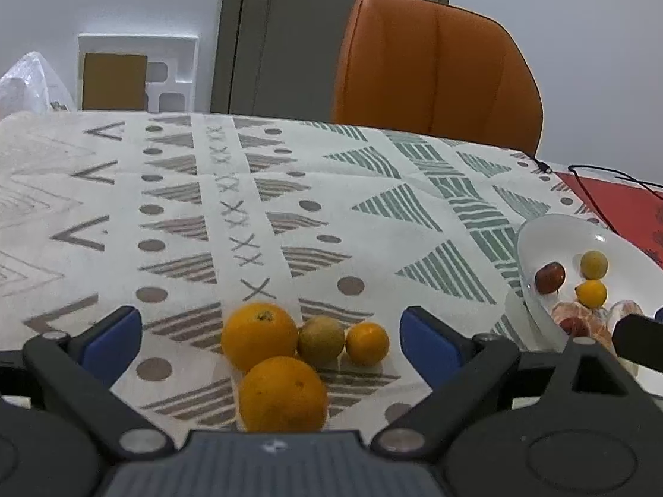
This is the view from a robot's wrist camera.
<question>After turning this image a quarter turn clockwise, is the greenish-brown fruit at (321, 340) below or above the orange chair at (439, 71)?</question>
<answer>above</answer>
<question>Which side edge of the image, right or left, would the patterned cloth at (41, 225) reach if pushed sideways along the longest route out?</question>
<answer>right</answer>
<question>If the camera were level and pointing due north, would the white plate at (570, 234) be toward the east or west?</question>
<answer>east</answer>
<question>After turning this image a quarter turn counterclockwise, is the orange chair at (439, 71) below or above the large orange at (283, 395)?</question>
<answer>above</answer>
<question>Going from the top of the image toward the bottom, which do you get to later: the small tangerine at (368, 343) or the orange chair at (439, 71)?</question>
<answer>the small tangerine</answer>
